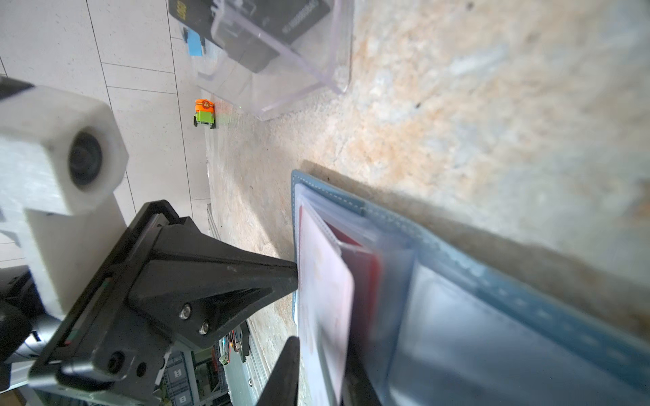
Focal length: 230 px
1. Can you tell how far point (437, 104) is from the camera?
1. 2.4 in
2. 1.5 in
1.
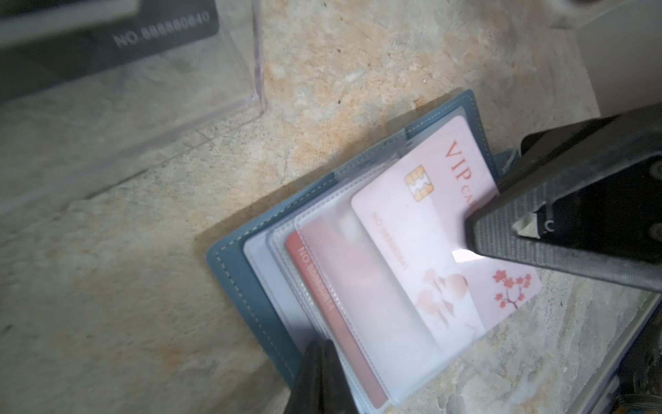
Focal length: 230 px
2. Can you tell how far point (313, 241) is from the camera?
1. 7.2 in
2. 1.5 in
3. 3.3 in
3.
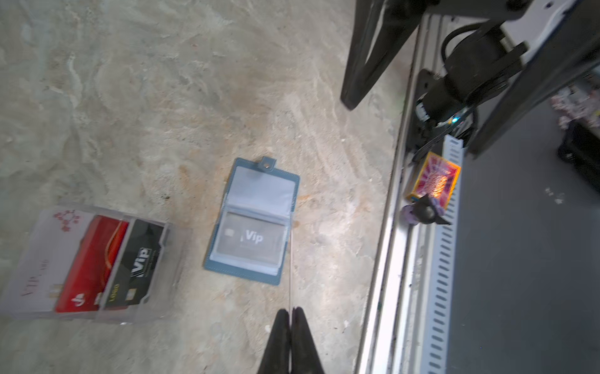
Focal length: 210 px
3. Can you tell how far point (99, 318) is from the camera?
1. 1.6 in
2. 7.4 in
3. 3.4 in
2.
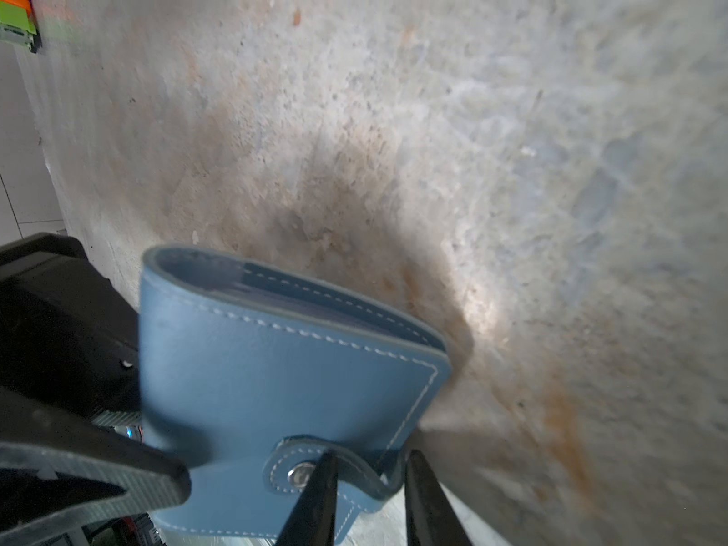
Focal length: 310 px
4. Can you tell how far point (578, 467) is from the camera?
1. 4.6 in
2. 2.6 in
2.
